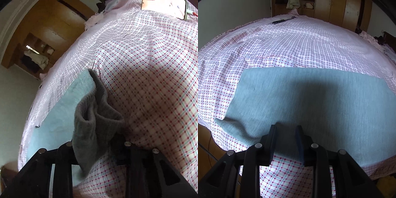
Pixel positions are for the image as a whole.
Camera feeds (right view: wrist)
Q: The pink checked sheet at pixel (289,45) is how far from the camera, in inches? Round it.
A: The camera is 9 inches from the pink checked sheet at pixel (289,45).
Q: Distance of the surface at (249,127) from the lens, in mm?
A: It's 122 millimetres away.
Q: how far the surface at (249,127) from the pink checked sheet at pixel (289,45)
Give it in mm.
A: It's about 224 millimetres.
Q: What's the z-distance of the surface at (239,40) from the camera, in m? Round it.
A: That's 0.26 metres.
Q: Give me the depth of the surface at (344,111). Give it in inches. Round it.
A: Estimated at 5 inches.
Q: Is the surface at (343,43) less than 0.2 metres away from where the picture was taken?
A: No
